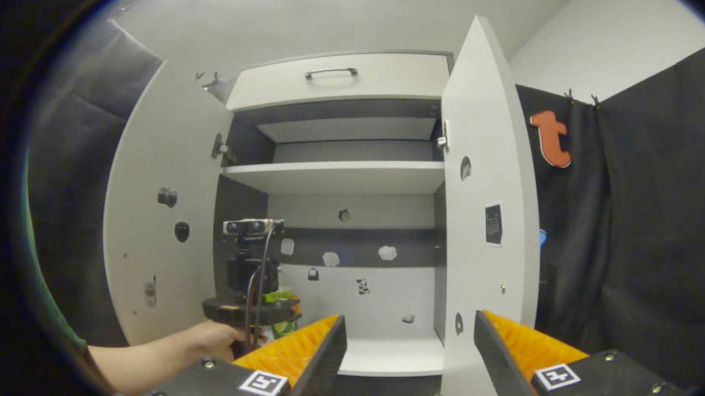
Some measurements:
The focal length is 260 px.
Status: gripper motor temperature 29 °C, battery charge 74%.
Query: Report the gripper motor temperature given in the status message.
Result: The gripper motor temperature is 29 °C.
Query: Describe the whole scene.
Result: A white cabinet stands with its two doors swung open, showing mostly empty shelves and some small stickers or patches on its surfaces. A person's arm reaches in from the lower left holding a dark device with a cable, while orange-padded gripper fingers show at the bottom. Dark fabric hangs on both sides, and a red-orange letter-shaped piece is on the right.
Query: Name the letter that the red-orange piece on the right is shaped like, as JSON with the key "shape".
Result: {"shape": "t"}
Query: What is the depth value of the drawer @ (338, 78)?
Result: It's roughly 50.4 centimetres from the lens.
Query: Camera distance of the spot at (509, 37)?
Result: 142.0 centimetres from the camera.
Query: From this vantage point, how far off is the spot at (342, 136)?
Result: 71.2 centimetres from the camera.
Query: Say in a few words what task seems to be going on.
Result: Handling an item inside a cabinet with grippers
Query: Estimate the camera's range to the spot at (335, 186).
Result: Its depth is about 62.3 centimetres.
